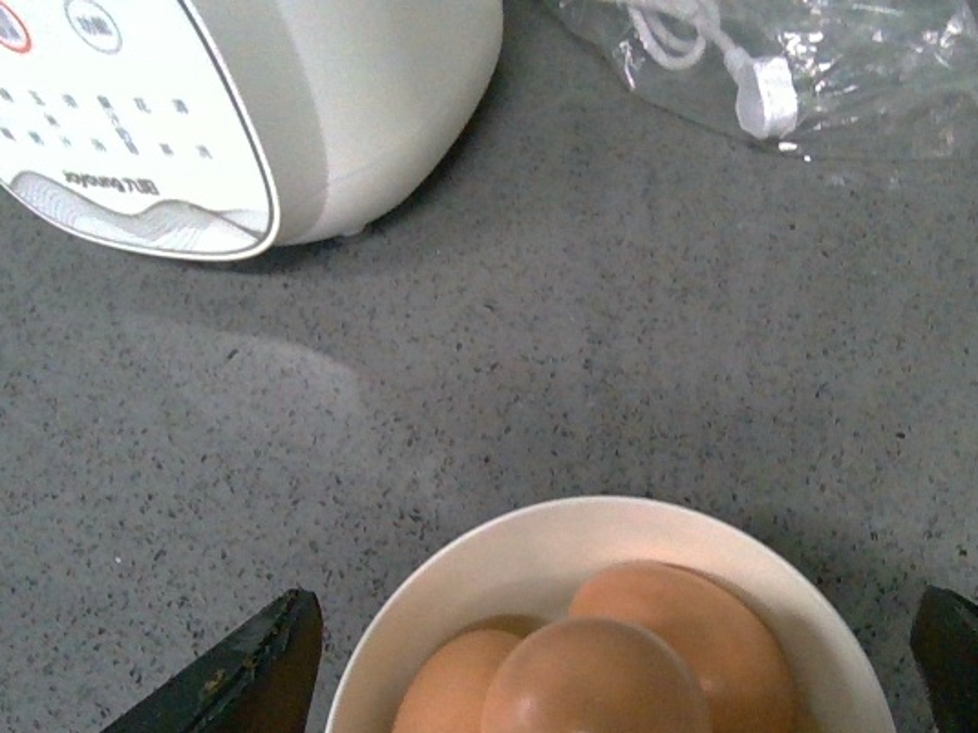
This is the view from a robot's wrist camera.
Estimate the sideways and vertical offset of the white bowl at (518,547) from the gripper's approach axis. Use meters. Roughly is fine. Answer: left: 0.02 / down: 0.04
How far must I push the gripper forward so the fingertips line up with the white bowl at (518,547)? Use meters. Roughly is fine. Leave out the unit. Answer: 0.07
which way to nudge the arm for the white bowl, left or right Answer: left
